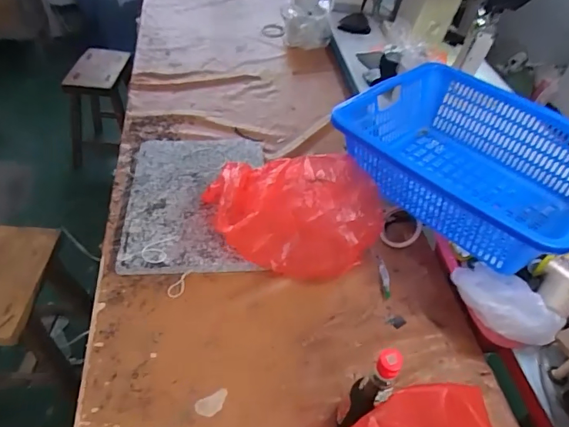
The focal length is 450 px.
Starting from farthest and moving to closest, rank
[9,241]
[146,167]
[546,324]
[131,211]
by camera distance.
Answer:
[9,241], [146,167], [131,211], [546,324]

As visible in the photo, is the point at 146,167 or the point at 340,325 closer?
the point at 340,325

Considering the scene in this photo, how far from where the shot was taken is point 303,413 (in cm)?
71.7

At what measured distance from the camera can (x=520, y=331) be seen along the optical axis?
0.745 m

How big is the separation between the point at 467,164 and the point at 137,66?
3.520ft

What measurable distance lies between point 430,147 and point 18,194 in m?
1.706

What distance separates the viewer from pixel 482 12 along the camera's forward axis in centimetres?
126.3

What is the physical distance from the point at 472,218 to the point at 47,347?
113.5 centimetres

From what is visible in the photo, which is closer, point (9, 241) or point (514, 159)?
point (514, 159)

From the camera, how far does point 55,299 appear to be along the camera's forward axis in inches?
54.30

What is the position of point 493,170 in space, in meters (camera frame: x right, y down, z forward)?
(0.521, -0.108, 1.111)

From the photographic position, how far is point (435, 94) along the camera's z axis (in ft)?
3.786

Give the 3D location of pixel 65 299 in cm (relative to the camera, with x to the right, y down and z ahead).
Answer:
(-66.8, 26.3, 139.3)

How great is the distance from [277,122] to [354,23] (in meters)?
0.694

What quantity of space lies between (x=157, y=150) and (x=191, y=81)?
0.403m

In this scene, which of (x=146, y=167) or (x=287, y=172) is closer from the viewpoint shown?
(x=287, y=172)

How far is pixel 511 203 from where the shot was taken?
103.4 cm

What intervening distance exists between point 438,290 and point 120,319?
618 mm

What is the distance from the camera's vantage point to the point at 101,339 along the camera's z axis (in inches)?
30.55

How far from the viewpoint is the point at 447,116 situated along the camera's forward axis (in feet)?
3.809

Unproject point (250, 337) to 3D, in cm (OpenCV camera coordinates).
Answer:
(-6.0, 22.3, 81.1)

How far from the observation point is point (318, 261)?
0.887 meters

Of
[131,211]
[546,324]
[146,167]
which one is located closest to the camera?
[546,324]
